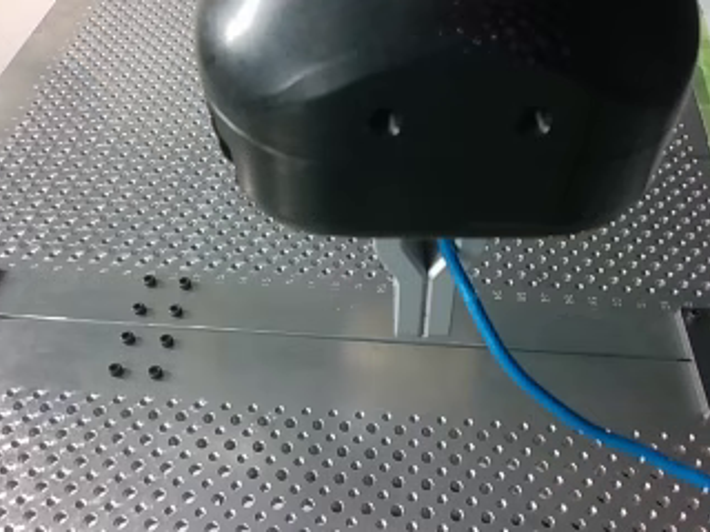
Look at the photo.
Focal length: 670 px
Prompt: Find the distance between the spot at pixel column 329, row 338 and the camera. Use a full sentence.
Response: The distance between the lens and the spot at pixel column 329, row 338 is 54.1 cm.

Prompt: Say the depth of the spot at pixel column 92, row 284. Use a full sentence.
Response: The depth of the spot at pixel column 92, row 284 is 57.9 cm.

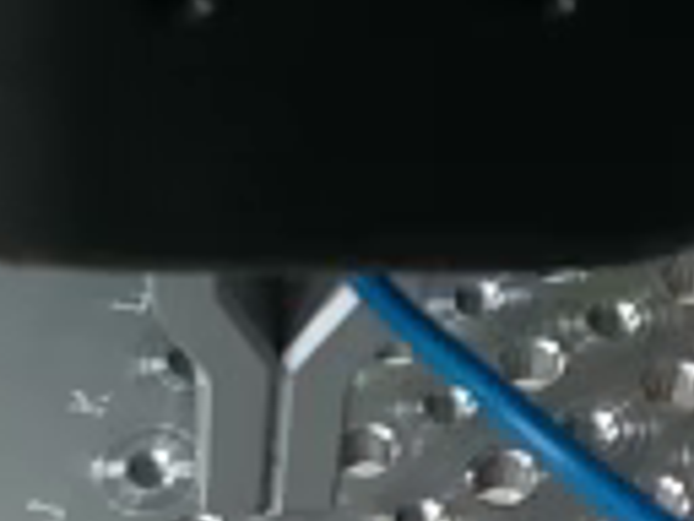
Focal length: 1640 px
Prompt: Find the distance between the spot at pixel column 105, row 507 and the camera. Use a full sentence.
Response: The distance between the lens and the spot at pixel column 105, row 507 is 23.4 cm.

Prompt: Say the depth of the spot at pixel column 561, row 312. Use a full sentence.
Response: The depth of the spot at pixel column 561, row 312 is 25.2 cm.

